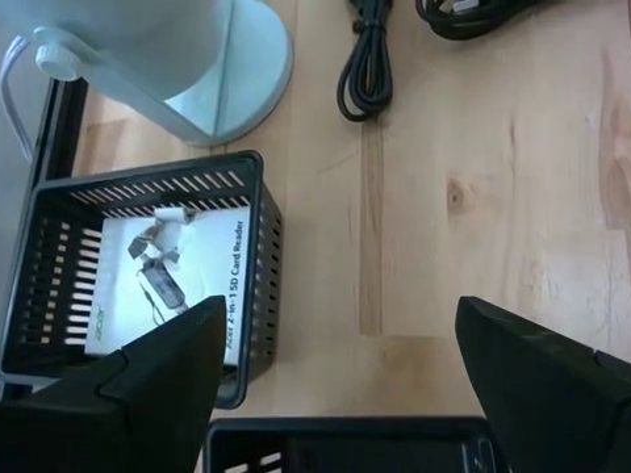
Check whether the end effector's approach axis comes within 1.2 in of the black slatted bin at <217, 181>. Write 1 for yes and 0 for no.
0
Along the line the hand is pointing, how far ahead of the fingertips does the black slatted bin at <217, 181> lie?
0.117 m
